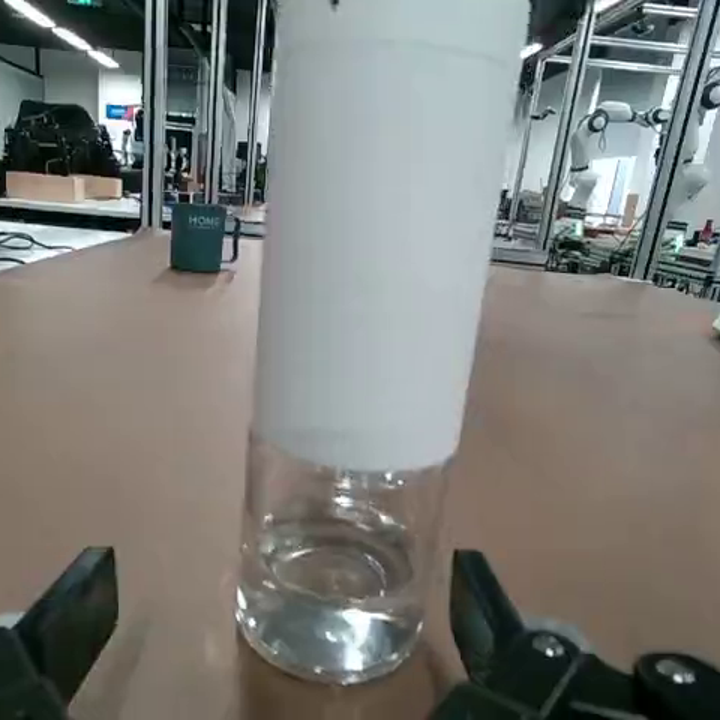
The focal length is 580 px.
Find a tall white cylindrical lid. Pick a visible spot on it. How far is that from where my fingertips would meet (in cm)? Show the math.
Where the fingertips would meet: at (288, 557), depth ≈ 15.6 cm
Tall white cylindrical lid: at (392, 113), depth ≈ 11.8 cm
Forward = object depth − fingertip depth = 11.8 − 15.6 = -3.8 cm
Right of the fingertips ≈ 2.3 cm
Down from the fingertips ≈ -10.3 cm
Distance = √(forward² + right² + down²) = √((-3.8)² + 2.3² + (-10.3)²) = 11.2 cm
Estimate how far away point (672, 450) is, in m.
0.366
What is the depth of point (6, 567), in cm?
20.0
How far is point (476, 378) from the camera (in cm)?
47.8
